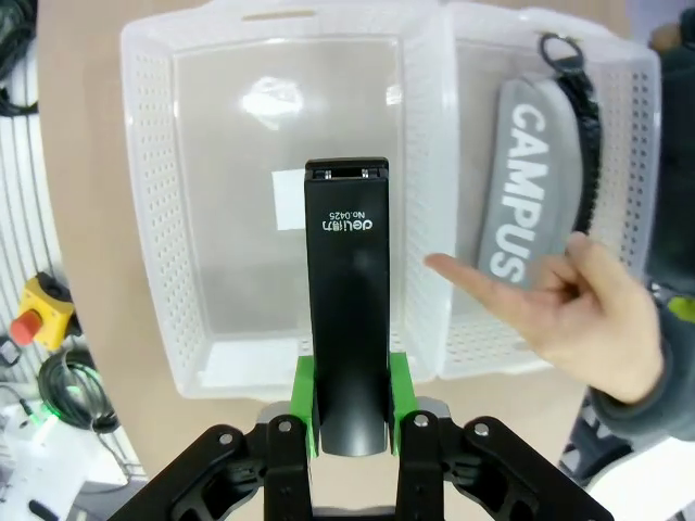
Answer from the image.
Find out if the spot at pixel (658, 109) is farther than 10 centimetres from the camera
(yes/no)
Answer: yes
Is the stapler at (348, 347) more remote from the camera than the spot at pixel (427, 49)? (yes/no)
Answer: no
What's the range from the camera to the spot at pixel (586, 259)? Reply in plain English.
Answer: Looking through the camera, the spot at pixel (586, 259) is about 19.0 centimetres away.
